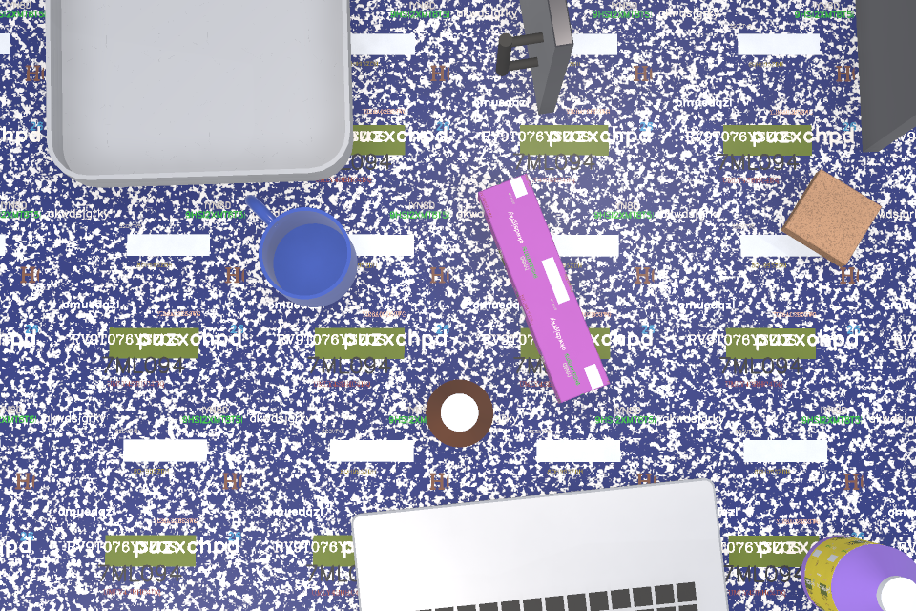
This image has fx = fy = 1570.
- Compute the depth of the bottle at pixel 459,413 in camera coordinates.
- 1.24 m.
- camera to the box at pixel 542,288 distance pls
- 1.35 m.
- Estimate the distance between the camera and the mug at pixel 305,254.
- 1.39 m.
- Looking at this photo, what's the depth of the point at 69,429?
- 1.38 m.
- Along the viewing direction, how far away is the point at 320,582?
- 1.37 m.
